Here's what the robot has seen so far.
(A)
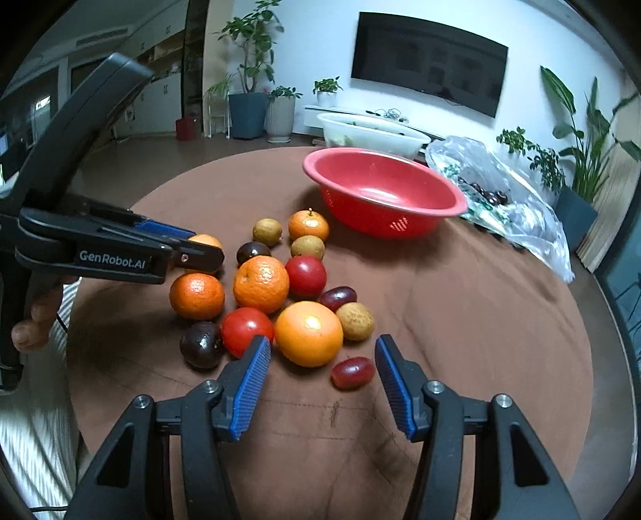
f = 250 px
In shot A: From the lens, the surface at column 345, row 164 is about 31.8 cm away.
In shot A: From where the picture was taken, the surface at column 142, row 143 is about 250.2 cm away.
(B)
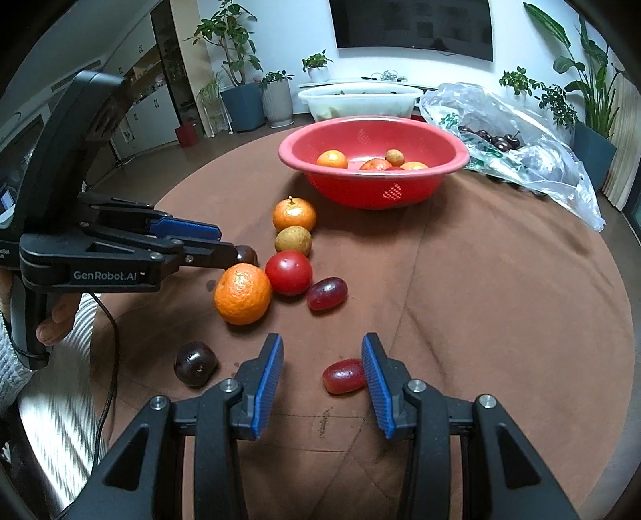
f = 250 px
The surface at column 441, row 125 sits 24.7 cm from the camera.
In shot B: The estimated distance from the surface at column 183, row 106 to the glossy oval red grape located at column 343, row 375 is 350.6 cm.
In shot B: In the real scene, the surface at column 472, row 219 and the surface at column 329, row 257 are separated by 14.0 cm, point to point.
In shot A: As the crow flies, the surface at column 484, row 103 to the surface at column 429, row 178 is 206.5 cm.
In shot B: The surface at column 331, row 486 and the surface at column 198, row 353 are 10.2 cm apart.
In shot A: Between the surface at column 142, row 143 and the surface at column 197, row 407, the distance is 410.8 cm.
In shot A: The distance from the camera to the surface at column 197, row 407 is 6.2 cm.
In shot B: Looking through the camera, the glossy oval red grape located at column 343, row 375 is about 11.4 cm away.
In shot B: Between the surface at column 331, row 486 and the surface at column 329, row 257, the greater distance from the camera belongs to the surface at column 329, row 257.
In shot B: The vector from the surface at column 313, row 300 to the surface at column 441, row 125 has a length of 28.6 cm.
